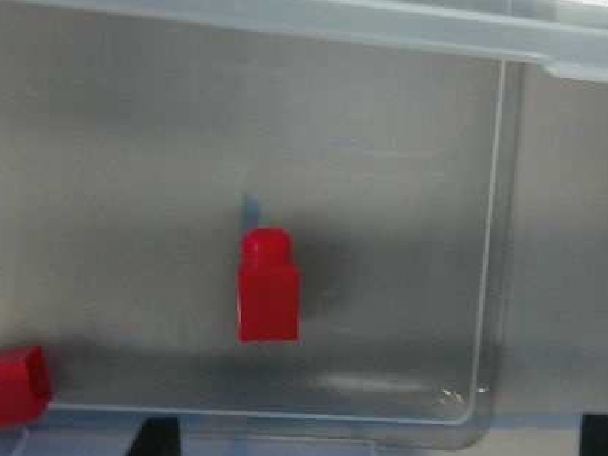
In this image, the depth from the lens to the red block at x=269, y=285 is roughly 0.349m.
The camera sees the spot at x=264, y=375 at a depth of 0.386m.
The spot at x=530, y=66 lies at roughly 0.388m from the camera.
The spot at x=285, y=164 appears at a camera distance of 0.379m.
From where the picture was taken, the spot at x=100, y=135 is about 0.367m away.
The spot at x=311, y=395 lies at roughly 0.389m from the camera.
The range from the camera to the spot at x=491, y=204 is 0.392m.
